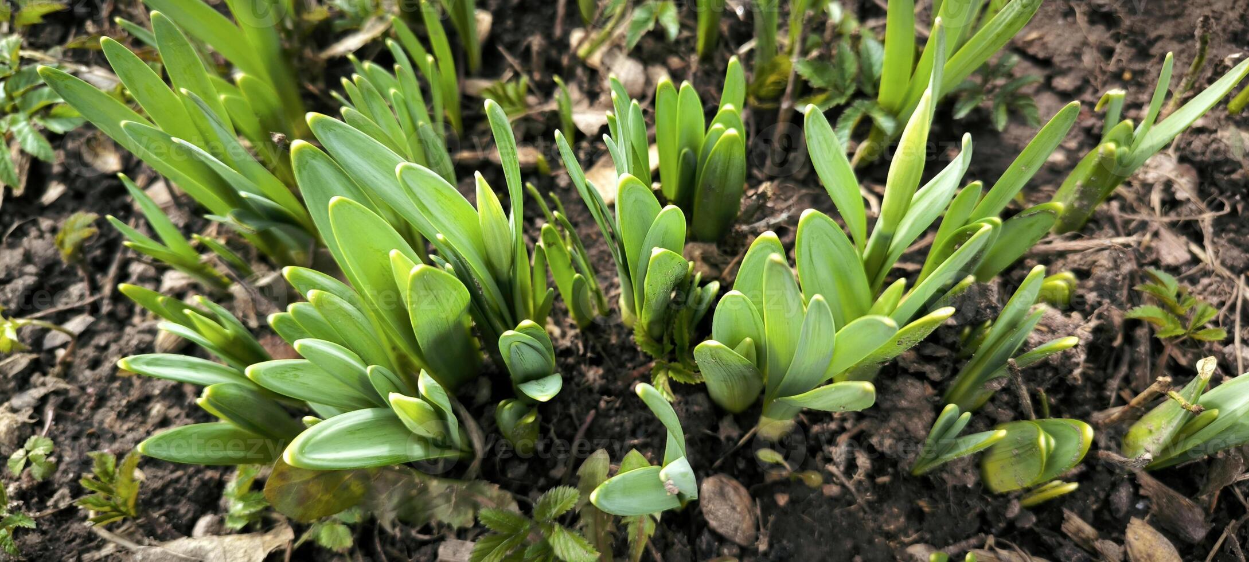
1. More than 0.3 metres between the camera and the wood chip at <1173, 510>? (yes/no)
Yes.
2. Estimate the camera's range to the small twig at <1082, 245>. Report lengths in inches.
Maybe 21.2 inches.
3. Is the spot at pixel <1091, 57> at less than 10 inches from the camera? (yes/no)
No.
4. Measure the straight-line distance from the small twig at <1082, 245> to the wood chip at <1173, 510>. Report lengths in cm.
Straight line: 16.3 centimetres.
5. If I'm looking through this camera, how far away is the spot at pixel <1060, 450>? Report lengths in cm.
It's 43.0 centimetres away.
